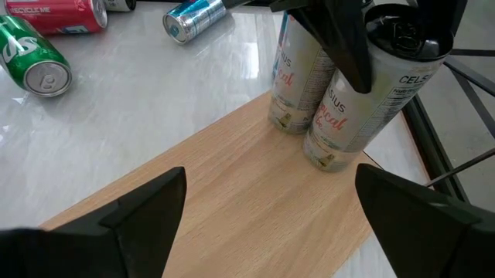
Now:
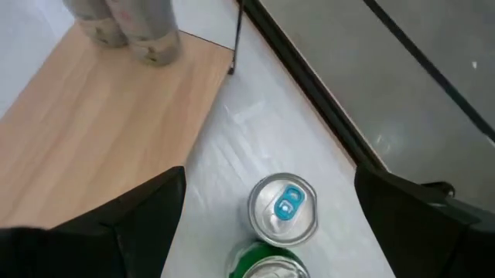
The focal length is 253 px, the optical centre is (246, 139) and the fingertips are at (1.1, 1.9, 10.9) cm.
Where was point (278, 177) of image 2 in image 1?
out of view
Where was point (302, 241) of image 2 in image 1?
out of view
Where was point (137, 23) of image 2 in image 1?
[342, 135]
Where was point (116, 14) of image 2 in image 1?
[327, 117]
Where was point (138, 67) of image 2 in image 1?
[301, 161]
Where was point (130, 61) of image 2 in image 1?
[295, 151]
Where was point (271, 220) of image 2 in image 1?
out of view
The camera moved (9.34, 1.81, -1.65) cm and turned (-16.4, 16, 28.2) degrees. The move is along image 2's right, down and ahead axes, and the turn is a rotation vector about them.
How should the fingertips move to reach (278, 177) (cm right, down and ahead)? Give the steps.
Same point in image 1: out of view, so can't triangulate
Depth ≈ 18.6 cm
Right of the camera = (x - centre x) × depth / focal length = (278 - 246) × 18.6 / 253 = 2.4 cm
Down from the camera = (y - centre y) × depth / focal length = (177 - 139) × 18.6 / 253 = 2.8 cm
From the fingertips = (right, down, depth) - fingertips = (2.4, 2.8, 18.6) - (1.1, 1.9, 10.9) = (1.3, 0.9, 7.7) cm
Between the fingers? no
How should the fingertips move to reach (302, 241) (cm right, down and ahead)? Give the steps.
Same point in image 1: out of view, so can't triangulate
Depth ≈ 17.4 cm
Right of the camera = (x - centre x) × depth / focal length = (302 - 246) × 17.4 / 253 = 3.9 cm
Down from the camera = (y - centre y) × depth / focal length = (241 - 139) × 17.4 / 253 = 7.0 cm
From the fingertips = (right, down, depth) - fingertips = (3.9, 7.0, 17.4) - (1.1, 1.9, 10.9) = (2.8, 5.1, 6.5) cm
Between the fingers? no
